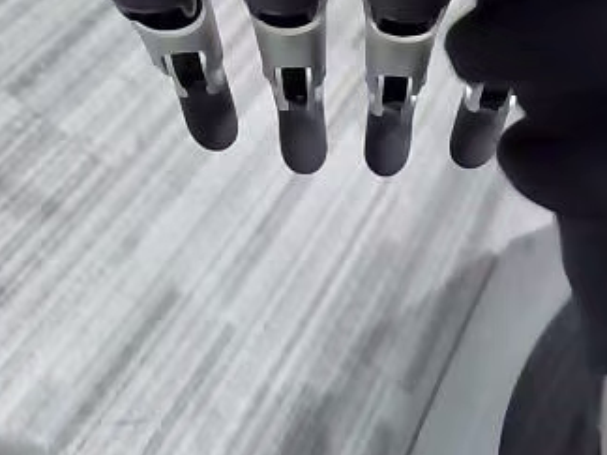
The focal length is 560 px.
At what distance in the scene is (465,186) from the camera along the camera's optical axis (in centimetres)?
78.5

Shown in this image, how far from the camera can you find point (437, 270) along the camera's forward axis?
2.405 feet

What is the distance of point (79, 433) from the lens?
0.55 meters

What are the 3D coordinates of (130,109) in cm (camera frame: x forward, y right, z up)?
(65.7, -17.8, 12.4)

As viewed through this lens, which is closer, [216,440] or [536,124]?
[536,124]

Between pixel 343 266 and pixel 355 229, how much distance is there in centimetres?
5.2

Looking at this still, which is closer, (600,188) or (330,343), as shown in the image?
(600,188)

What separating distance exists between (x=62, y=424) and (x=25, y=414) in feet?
0.10

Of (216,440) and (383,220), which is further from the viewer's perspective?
(383,220)

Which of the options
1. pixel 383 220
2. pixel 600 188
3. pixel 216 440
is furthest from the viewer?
pixel 383 220

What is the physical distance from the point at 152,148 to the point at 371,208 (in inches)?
10.31

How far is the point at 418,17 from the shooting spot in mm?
131

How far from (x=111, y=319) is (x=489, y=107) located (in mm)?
518

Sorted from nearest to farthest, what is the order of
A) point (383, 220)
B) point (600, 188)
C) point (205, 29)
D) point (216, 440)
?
point (600, 188) → point (205, 29) → point (216, 440) → point (383, 220)

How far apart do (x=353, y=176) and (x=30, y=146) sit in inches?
13.45

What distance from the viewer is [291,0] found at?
135mm

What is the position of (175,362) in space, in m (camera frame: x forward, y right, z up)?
(0.596, -0.124, -0.135)

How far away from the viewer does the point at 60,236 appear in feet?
1.96

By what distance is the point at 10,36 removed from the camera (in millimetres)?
635

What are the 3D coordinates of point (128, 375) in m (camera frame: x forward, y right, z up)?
(0.579, -0.162, -0.142)

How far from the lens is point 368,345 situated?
66.9cm

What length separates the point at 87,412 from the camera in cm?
55.9

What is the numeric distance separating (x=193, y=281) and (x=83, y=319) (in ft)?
0.34
